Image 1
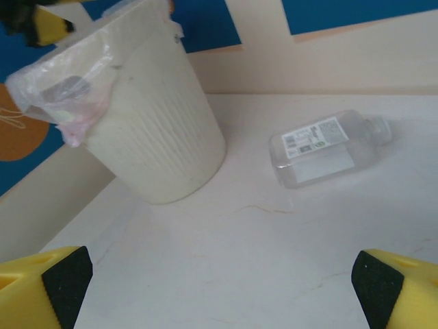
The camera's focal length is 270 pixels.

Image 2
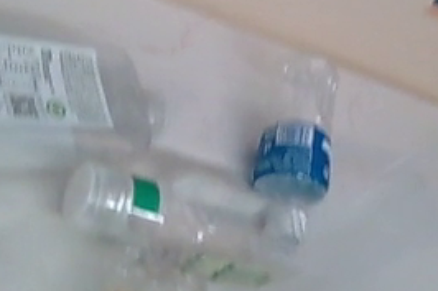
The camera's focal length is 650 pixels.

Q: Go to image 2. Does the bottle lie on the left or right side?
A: Right
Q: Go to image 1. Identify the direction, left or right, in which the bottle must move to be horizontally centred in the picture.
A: Left
